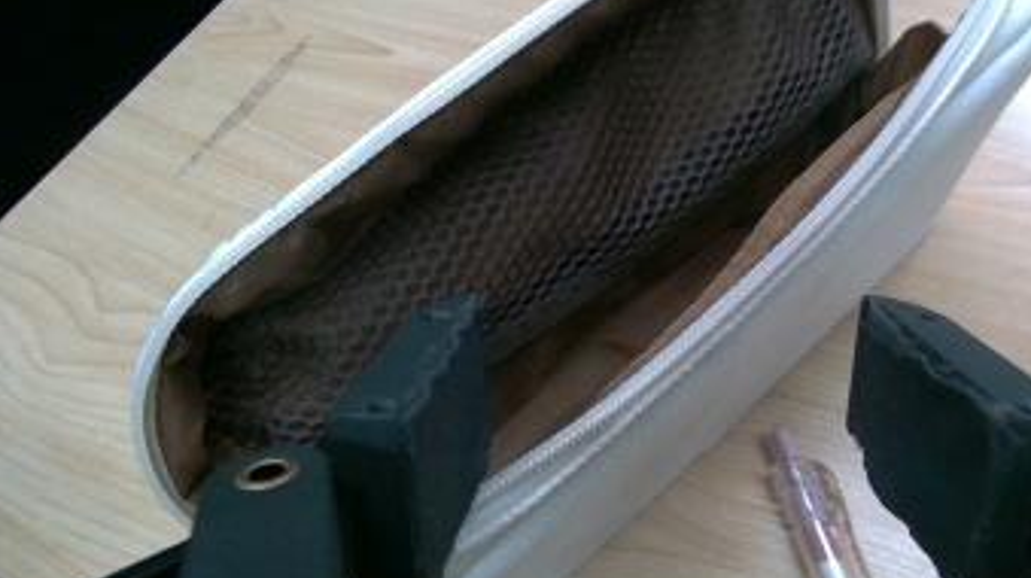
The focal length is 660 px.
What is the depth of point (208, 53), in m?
0.333
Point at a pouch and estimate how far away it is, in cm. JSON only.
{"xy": [667, 171], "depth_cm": 16.0}
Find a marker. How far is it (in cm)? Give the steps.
Position in the image: (804, 479)
Endpoints: (804, 557), (852, 539)
Size in pixels = √((852 − 804)² + (557 − 539)²) = 51 px
True size ≈ 1.4 cm
Distance from the camera = focal length × true size ÷ size in pixels = 660 × 1.4 ÷ 51 = 18.1 cm
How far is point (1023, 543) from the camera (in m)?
0.072
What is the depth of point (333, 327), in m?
0.132
